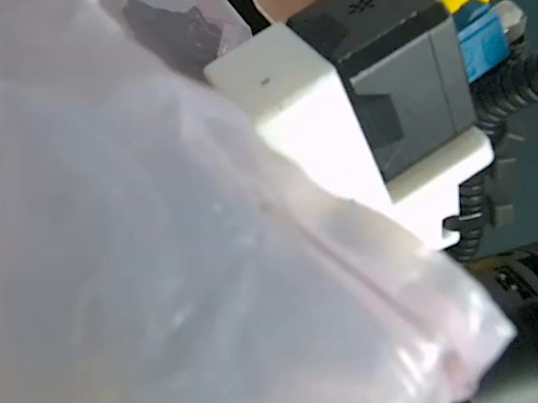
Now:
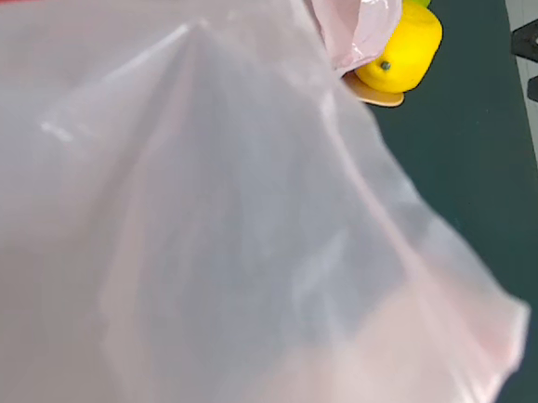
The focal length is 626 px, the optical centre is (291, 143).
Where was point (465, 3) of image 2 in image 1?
out of view
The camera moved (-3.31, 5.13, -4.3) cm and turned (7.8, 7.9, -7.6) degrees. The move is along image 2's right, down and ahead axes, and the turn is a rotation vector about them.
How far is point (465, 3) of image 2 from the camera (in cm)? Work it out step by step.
In image 1: out of view, so can't triangulate
Depth by eye ≈ 71.8 cm
